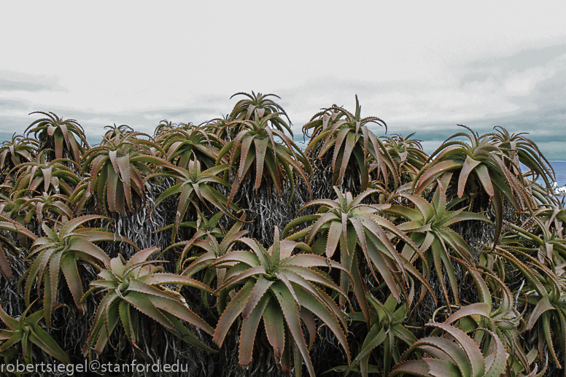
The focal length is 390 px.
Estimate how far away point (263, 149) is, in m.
2.212
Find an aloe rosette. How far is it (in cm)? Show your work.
Location: (278, 300)
Edges: (239, 240), (349, 362)
Size in pixels = √((349 - 239)² + (362 - 240)²) = 164 px
Real size ≈ 68.0 cm
Depth = focal length × real size / size in pixels = 390 × 68.0 / 164 = 161.7 cm
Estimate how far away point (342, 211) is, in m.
1.916
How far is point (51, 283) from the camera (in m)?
1.902
